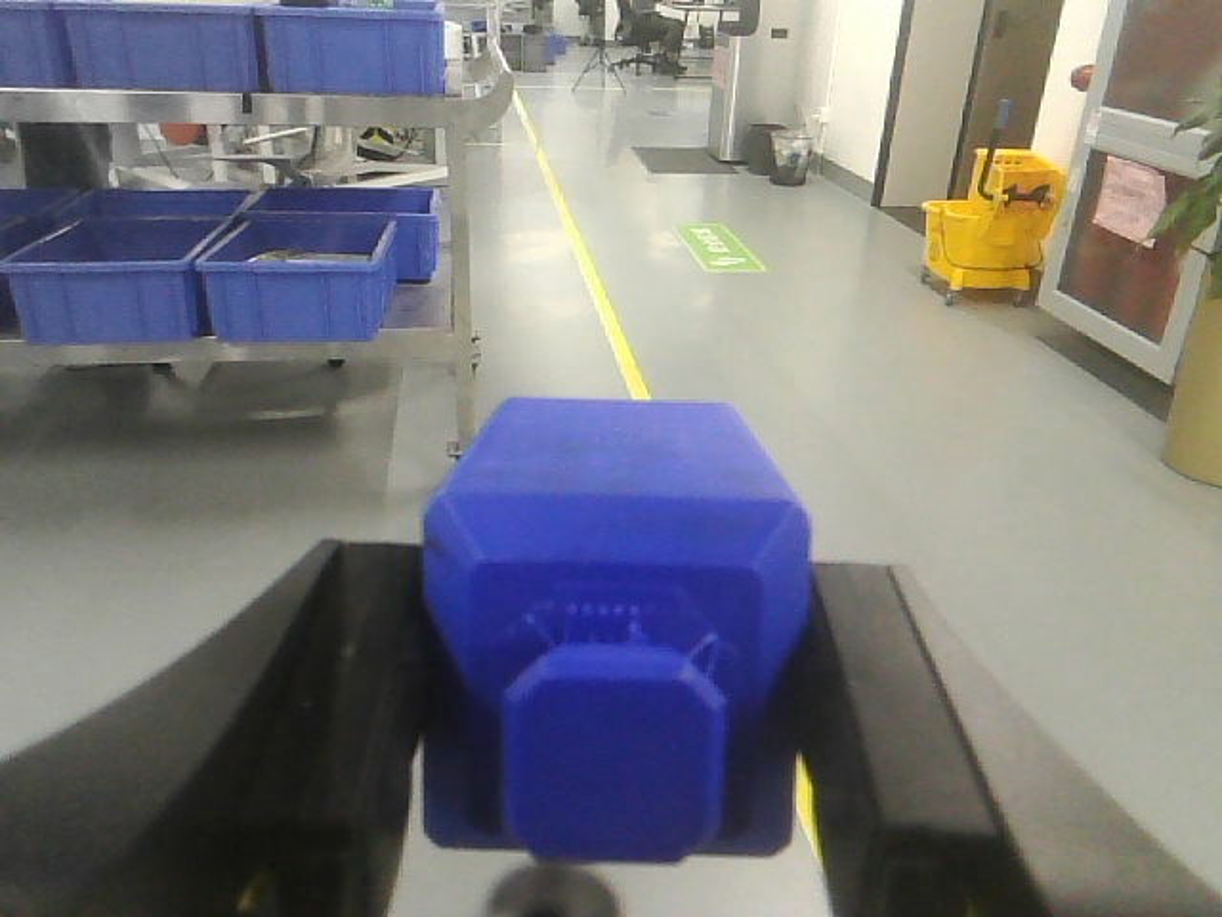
The large blue bin at (x=617, y=545) has a width of 3.6cm.
The Euclidean distance from the small blue bin at (x=325, y=48) to the large blue bin at (x=617, y=545) measures 171.0cm.
The large blue bin at (x=617, y=545) is at a depth of 9.1cm.
